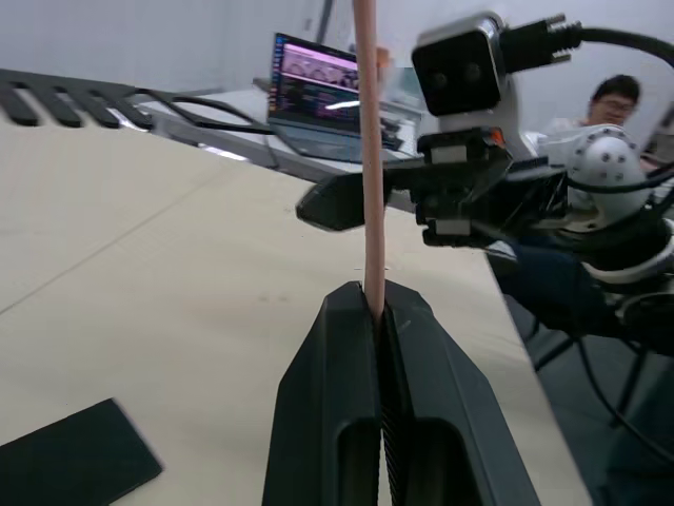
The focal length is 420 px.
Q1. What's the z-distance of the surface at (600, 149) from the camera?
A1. About 10.2 in

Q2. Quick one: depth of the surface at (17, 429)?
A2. About 8.2 in

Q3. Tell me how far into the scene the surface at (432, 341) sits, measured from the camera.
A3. About 2.8 in

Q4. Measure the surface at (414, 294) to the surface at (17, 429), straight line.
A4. About 9.2 in

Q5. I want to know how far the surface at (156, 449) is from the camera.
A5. About 8.7 in

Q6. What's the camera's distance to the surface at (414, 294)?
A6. About 3.3 in

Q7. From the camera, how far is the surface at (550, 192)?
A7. About 9.5 in

